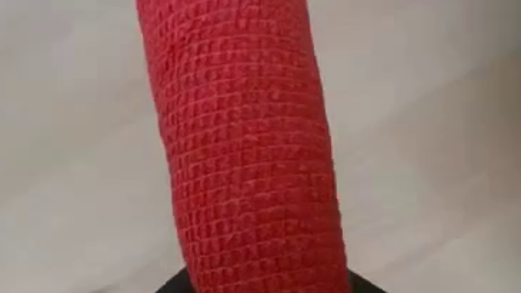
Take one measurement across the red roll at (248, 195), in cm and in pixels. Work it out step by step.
Real size ~ 3.0 cm
Edge pixels: (174, 208), (334, 182)
Apparent size = sqrt((334 - 174)**2 + (208 - 182)**2) = 162 px
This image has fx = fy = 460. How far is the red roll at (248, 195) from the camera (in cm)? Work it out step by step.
Distance from the camera = focal length * real size / apparent size = 460 * 3.0 / 162 = 8.5 cm
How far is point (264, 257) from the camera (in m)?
0.079
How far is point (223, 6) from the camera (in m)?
0.085
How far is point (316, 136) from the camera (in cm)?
8.6
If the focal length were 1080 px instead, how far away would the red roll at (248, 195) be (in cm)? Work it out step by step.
Distance from the camera = focal length * real size / apparent size = 1080 * 3.0 / 162 = 20.0 cm
